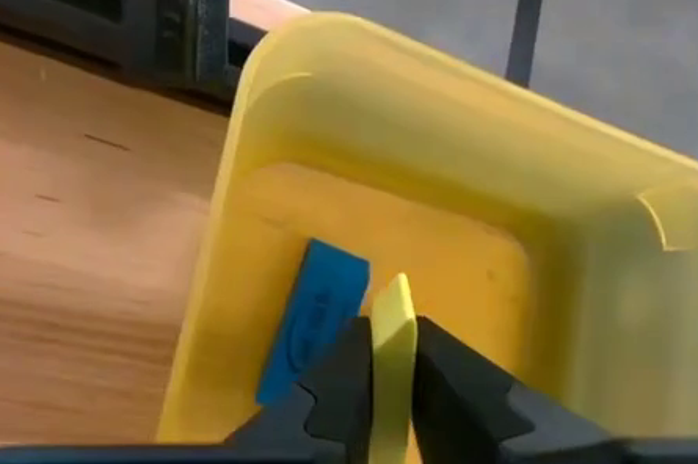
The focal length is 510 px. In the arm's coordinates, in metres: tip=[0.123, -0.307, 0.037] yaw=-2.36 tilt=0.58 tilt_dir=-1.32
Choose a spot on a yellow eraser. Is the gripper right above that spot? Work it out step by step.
Yellow eraser: pixel (392, 378)
Going straight down, the gripper lands at: (327, 332)
Error right in the picture ≈ -0.006 m, after correcting for the viewing angle (in raw pixels, the point is right of the landing spot)
Error up in the picture ≈ -0.007 m
Picture right, in the arm's axes = (cos(yaw), sin(yaw)) = (cos(-2.36), sin(-2.36)) = (-0.710, -0.704)
Picture up, in the arm's axes = (-sin(yaw), cos(yaw)) = (0.704, -0.710)
Move = error right × picture right + error up × picture up = -0.006 × (-0.710, -0.704) + (-0.007) × (0.704, -0.710) = (-0.001, 0.009) m
New position = tip + move = (0.123, -0.307) + (-0.001, 0.009) = (0.122, -0.298) m
Length of the move = √((-0.001)² + 0.009²) = 0.009 m
Lined up (within 0.02 m)? 0.009 < 0.02, so yes
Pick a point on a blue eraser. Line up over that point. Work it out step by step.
Blue eraser: pixel (311, 320)
Going straight down, the gripper lands at: (327, 332)
Error right in the picture ≈ -0.007 m
Error up in the picture ≈ 0.004 m
Picture right, in the arm's axes = (cos(yaw), sin(yaw)) = (cos(-2.36), sin(-2.36)) = (-0.710, -0.704)
Picture up, in the arm's axes = (-sin(yaw), cos(yaw)) = (0.704, -0.710)
Move = error right × picture right + error up × picture up = -0.007 × (-0.710, -0.704) + 0.004 × (0.704, -0.710) = (0.008, 0.002) m
New position = tip + move = (0.123, -0.307) + (0.008, 0.002) = (0.131, -0.305) m
Length of the move = √(0.008² + 0.002²) = 0.008 m
Lined up to begin with (within 0.02 m)? 0.008 < 0.02, so yes
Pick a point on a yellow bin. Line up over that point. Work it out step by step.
Yellow bin: pixel (620, 265)
Going straight down, the gripper lands at: (327, 332)
Error right in the picture ≈ 0.085 m
Error up in the picture ≈ 0.020 m
Picture right, in the arm's axes = (cos(yaw), sin(yaw)) = (cos(-2.36), sin(-2.36)) = (-0.710, -0.704)
Picture up, in the arm's axes = (-sin(yaw), cos(yaw)) = (0.704, -0.710)
Move = error right × picture right + error up × picture up = 0.085 × (-0.710, -0.704) + 0.020 × (0.704, -0.710) = (-0.046, -0.074) m
New position = tip + move = (0.123, -0.307) + (-0.046, -0.074) = (0.077, -0.381) m
Length of the move = √((-0.046)² + (-0.074)²) = 0.087 m
Lined up to begin with (within 0.02 m)? 0.087 ≥ 0.02, so no
